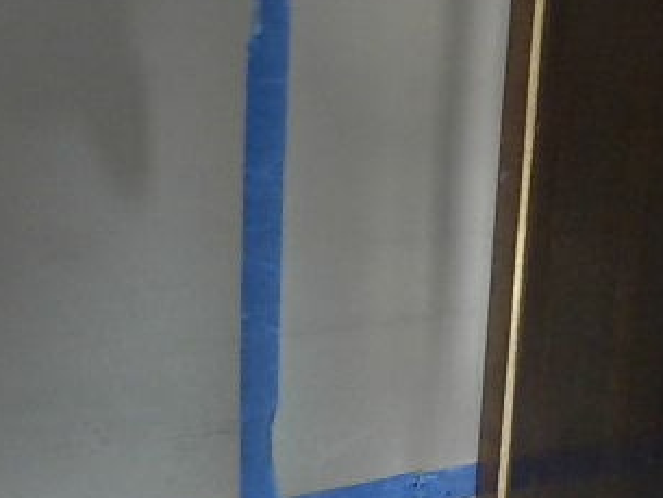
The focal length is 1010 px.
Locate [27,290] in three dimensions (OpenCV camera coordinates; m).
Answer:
(-0.067, 0.009, 0.230)

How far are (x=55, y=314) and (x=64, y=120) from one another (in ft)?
0.144

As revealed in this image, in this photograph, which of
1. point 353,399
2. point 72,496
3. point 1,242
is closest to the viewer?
point 1,242

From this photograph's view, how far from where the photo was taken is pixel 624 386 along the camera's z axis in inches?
8.66

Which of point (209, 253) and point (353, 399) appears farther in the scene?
point (353, 399)

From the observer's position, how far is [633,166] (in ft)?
0.691

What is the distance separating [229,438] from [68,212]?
7.0cm

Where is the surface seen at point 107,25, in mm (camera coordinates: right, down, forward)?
(-49, -49, 221)

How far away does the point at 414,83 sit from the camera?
250 mm

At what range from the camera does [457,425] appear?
0.921 feet

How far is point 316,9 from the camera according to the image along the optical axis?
0.237m

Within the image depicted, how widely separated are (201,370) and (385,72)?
85mm

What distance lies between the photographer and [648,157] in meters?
0.206

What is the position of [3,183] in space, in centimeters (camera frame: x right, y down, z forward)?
(-7.0, -1.4, 22.2)

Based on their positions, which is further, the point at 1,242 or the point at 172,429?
the point at 172,429

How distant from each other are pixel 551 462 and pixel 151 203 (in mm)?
115

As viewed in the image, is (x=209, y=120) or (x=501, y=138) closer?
(x=209, y=120)

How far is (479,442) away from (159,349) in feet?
0.316

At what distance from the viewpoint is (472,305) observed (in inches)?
10.74

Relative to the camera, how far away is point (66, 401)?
24.0cm

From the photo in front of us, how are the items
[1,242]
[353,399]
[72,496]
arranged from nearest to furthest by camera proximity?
[1,242], [72,496], [353,399]

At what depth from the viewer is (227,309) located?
0.814 ft
